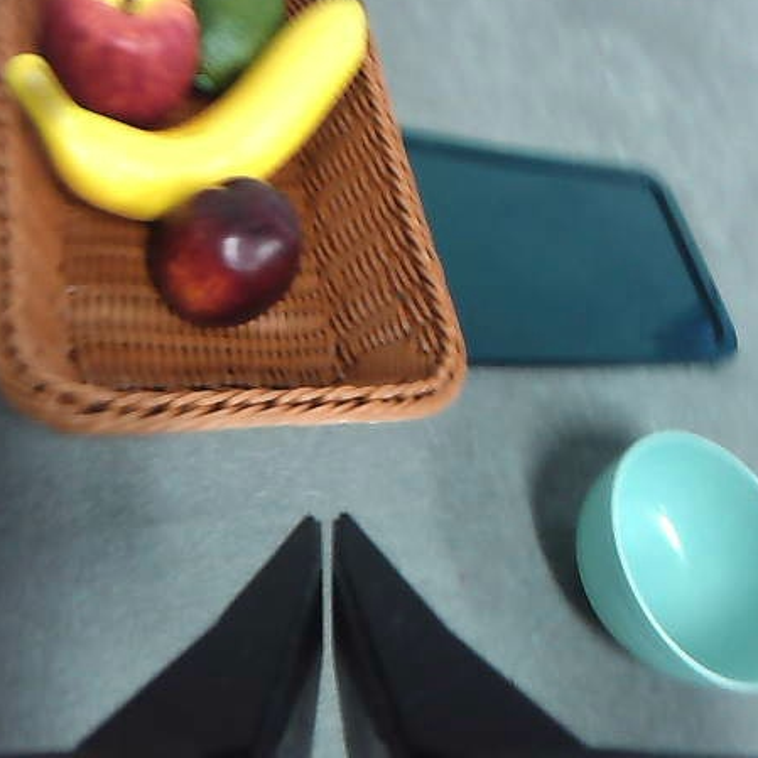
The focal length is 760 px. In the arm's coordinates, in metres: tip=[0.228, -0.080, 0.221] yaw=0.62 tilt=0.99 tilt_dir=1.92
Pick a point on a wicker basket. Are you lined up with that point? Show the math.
Wicker basket: pixel (37, 353)
Spot straight below the gripper: (126, 721)
Offset right in the image ≈ -0.056 m
Offset up in the image ≈ 0.105 m
Image right, in the arm's axes = (cos(yaw), sin(yaw)) = (cos(0.62), sin(0.62)) = (0.814, 0.581)
Image up, in the arm's axes = (-sin(yaw), cos(yaw)) = (-0.581, 0.814)
Move = offset right × image right + offset up × image up = -0.056 × (0.814, 0.581) + 0.105 × (-0.581, 0.814) = (-0.107, 0.053) m
Target = tip + move = (0.228, -0.080) + (-0.107, 0.053) = (0.121, -0.027) m
Length of the move = √((-0.107)² + 0.053²) = 0.119 m
Lined up (within 0.02 m)? 0.119 ≥ 0.02, so no
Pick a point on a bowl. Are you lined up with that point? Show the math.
Bowl: pixel (696, 559)
Spot straight below the gripper: (126, 721)
Offset right in the image ≈ 0.293 m
Offset up in the image ≈ 0.094 m
Image right, in the arm's axes = (cos(yaw), sin(yaw)) = (cos(0.62), sin(0.62)) = (0.814, 0.581)
Image up, in the arm's axes = (-sin(yaw), cos(yaw)) = (-0.581, 0.814)
Move = offset right × image right + offset up × image up = 0.293 × (0.814, 0.581) + 0.094 × (-0.581, 0.814) = (0.184, 0.247) m
Target = tip + move = (0.228, -0.080) + (0.184, 0.247) = (0.412, 0.167) m
Length of the move = √(0.184² + 0.247²) = 0.308 m
Lined up (within 0.02 m)? 0.308 ≥ 0.02, so no
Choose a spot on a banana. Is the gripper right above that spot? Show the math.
Banana: pixel (211, 151)
Spot straight below the gripper: (126, 721)
Offset right in the image ≈ -0.004 m
Offset up in the image ≈ 0.227 m
Image right, in the arm's axes = (cos(yaw), sin(yaw)) = (cos(0.62), sin(0.62)) = (0.814, 0.581)
Image up, in the arm's axes = (-sin(yaw), cos(yaw)) = (-0.581, 0.814)
Move = offset right × image right + offset up × image up = -0.004 × (0.814, 0.581) + 0.227 × (-0.581, 0.814) = (-0.135, 0.182) m
Target = tip + move = (0.228, -0.080) + (-0.135, 0.182) = (0.093, 0.102) m
Length of the move = √((-0.135)² + 0.182²) = 0.227 m
Lined up (within 0.02 m)? 0.227 ≥ 0.02, so no
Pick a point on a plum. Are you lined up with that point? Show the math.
Plum: pixel (223, 250)
Spot straight below the gripper: (126, 721)
Offset right in the image ≈ 0.003 m
Offset up in the image ≈ 0.165 m
Image right, in the arm's axes = (cos(yaw), sin(yaw)) = (cos(0.62), sin(0.62)) = (0.814, 0.581)
Image up, in the arm's axes = (-sin(yaw), cos(yaw)) = (-0.581, 0.814)
Move = offset right × image right + offset up × image up = 0.003 × (0.814, 0.581) + 0.165 × (-0.581, 0.814) = (-0.093, 0.136) m
Target = tip + move = (0.228, -0.080) + (-0.093, 0.136) = (0.135, 0.056) m
Length of the move = √((-0.093)² + 0.136²) = 0.165 m
Lined up (within 0.02 m)? 0.165 ≥ 0.02, so no
